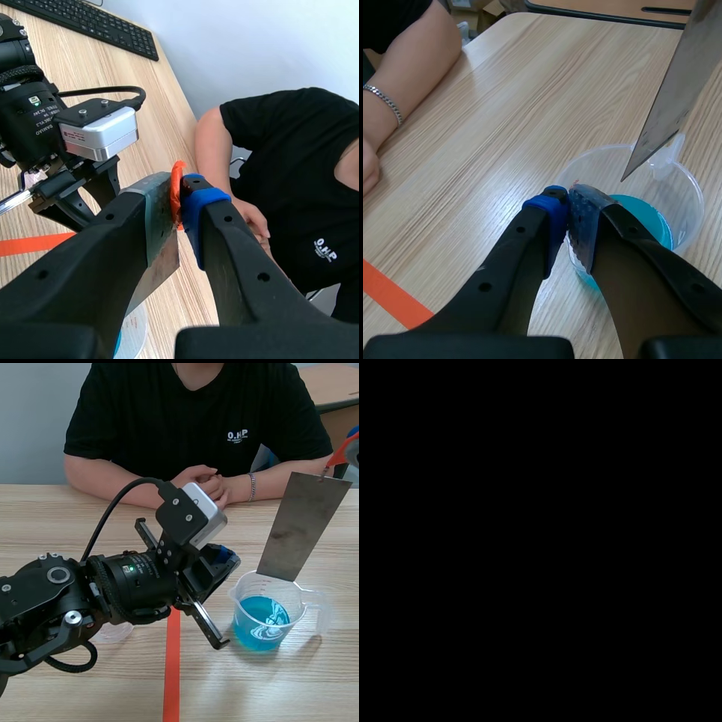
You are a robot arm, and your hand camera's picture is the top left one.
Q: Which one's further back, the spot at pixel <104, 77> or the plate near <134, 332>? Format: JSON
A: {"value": "spot at pixel <104, 77>"}
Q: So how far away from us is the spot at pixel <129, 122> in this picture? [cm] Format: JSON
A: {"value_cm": 22.7}
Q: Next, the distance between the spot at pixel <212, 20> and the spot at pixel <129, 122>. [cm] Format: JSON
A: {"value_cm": 75.3}
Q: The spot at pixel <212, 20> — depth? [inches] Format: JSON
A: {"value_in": 33.0}
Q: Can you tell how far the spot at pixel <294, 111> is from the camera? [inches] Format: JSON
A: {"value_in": 23.8}
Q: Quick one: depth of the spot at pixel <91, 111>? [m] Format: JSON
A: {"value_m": 0.223}
